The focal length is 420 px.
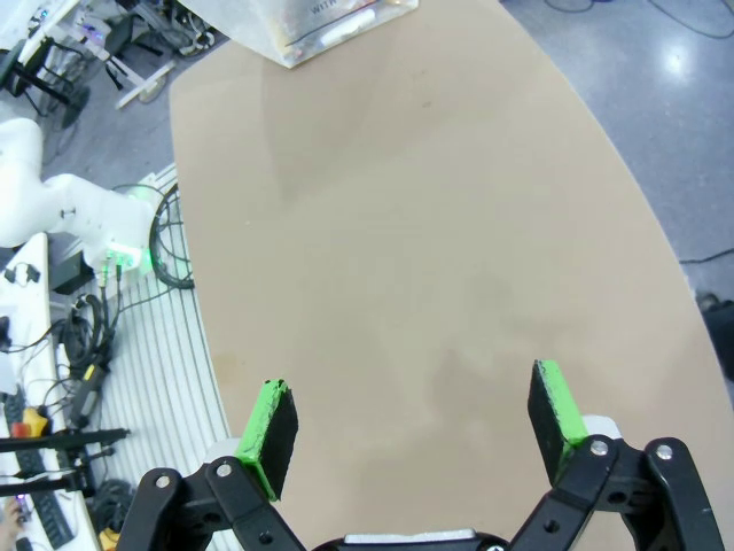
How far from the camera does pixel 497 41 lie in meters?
0.518

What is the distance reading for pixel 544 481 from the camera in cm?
38.9

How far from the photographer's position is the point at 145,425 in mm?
768

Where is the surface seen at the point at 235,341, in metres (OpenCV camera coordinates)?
(-0.177, 0.077, 0.536)

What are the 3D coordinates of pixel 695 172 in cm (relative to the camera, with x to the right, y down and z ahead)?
(100.3, -34.0, 95.7)

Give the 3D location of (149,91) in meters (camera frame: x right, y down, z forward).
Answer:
(-1.257, -1.109, 1.986)

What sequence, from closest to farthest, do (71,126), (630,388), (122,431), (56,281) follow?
(630,388), (122,431), (56,281), (71,126)

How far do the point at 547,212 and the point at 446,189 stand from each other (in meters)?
0.125

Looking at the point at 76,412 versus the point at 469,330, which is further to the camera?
the point at 76,412

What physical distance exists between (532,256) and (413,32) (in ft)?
1.294

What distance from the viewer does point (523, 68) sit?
49.6cm

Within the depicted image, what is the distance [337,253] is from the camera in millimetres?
517

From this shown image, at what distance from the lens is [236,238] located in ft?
1.868

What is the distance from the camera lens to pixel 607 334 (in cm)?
40.2

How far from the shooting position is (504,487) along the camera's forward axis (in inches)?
15.74

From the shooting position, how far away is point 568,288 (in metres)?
0.426

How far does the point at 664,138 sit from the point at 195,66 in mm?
1307

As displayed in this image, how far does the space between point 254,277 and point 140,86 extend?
7.079 feet

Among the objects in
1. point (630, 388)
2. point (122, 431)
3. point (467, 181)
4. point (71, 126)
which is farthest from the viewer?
point (71, 126)

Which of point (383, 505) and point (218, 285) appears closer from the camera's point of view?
point (383, 505)

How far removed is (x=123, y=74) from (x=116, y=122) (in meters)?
0.295

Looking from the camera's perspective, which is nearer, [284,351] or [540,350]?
[540,350]

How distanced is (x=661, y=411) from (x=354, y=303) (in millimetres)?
383
